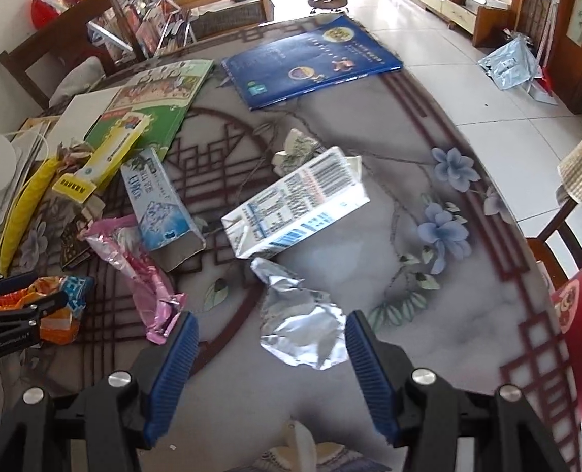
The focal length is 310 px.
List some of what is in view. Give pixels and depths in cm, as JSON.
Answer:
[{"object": "milk carton", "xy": [294, 209], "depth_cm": 23.1}, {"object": "round patterned table", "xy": [426, 285], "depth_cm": 25.7}, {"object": "crumpled silver foil wrapper", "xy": [300, 331], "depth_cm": 20.4}]

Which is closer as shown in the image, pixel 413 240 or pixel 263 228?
pixel 263 228

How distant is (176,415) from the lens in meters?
0.225

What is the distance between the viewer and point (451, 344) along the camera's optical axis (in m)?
0.227

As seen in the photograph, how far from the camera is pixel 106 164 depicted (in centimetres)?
32.5

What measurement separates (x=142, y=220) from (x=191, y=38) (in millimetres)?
1710

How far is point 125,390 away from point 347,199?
19.5 cm

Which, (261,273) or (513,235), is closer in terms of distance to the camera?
(261,273)

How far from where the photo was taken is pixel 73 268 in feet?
1.029

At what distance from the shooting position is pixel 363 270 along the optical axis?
27.2 centimetres

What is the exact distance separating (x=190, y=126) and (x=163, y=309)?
11.10 inches

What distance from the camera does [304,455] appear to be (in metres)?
0.200

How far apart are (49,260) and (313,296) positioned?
1.165ft

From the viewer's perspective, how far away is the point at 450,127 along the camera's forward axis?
34.7cm

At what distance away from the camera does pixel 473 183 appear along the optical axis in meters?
0.301

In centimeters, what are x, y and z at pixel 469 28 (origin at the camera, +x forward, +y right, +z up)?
(172.9, 141.2, 160.5)

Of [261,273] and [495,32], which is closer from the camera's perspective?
[261,273]

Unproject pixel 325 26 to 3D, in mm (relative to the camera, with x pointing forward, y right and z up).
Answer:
(497, 71, 399)
